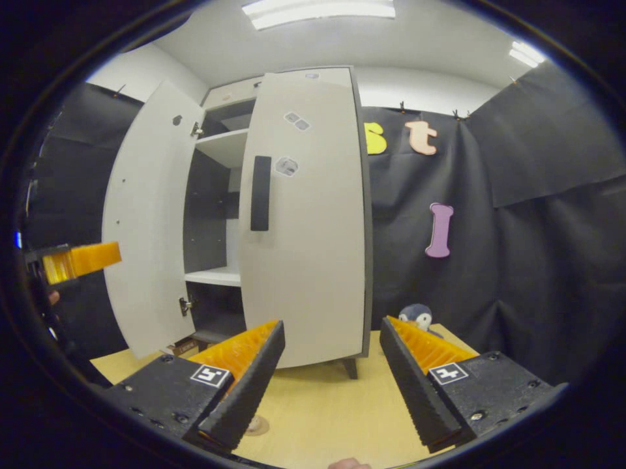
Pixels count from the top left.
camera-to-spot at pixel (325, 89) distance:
17.0 inches.
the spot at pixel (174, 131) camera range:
16.2 inches.
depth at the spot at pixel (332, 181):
16.6 inches.
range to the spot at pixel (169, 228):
18.3 inches.
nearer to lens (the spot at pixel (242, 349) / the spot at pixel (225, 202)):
The spot at pixel (242, 349).
